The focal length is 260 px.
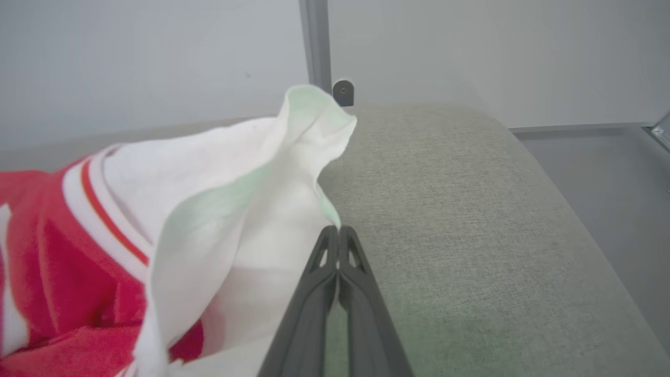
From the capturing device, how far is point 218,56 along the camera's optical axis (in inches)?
16.29

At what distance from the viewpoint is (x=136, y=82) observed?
42.3 centimetres

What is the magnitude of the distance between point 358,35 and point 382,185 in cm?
34.9

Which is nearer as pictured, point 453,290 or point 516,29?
point 453,290

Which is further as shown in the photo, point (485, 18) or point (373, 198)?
point (485, 18)

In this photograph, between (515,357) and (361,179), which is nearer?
(515,357)

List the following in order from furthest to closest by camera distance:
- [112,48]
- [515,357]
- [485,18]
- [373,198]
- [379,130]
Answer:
[485,18] > [112,48] > [379,130] > [373,198] > [515,357]

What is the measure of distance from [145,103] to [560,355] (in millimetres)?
619

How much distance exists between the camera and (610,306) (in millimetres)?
180

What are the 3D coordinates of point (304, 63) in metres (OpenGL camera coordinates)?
(-0.051, 0.213, -0.443)

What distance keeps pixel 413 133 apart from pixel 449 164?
0.185 feet

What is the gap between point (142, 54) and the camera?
1.291 ft

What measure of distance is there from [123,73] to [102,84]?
0.046 m

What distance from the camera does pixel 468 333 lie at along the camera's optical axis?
167 mm

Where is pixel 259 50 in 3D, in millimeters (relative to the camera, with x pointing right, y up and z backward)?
(-120, 222, -415)

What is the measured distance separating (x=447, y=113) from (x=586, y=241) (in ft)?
0.657

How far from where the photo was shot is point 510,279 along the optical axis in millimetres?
191

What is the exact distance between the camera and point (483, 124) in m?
0.327

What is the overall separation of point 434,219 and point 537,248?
0.086 metres

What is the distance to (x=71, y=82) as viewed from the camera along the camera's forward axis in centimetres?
40.5

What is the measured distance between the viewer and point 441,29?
0.471m

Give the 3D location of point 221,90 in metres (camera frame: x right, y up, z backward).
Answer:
(-0.200, 0.172, -0.456)

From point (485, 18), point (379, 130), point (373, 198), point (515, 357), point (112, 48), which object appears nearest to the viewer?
point (515, 357)
